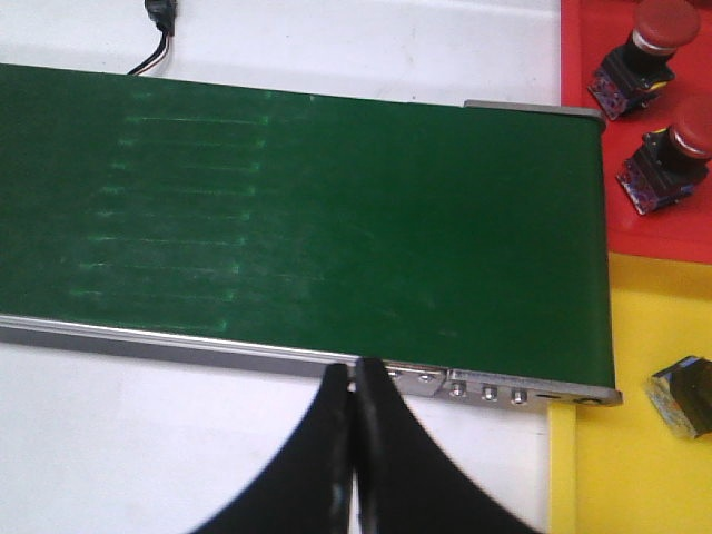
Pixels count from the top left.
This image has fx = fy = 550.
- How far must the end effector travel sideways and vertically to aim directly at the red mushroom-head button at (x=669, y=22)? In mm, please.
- 178mm right and 84mm up.
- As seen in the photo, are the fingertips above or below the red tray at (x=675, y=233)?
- The fingertips appear below the red tray at (x=675, y=233) in the photo.
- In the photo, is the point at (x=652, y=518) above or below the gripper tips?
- In the photo, the point at (x=652, y=518) is below the gripper tips.
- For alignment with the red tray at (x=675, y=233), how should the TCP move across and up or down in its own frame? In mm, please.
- Shift 200mm right and 39mm down.
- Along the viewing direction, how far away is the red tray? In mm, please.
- 349mm or so.
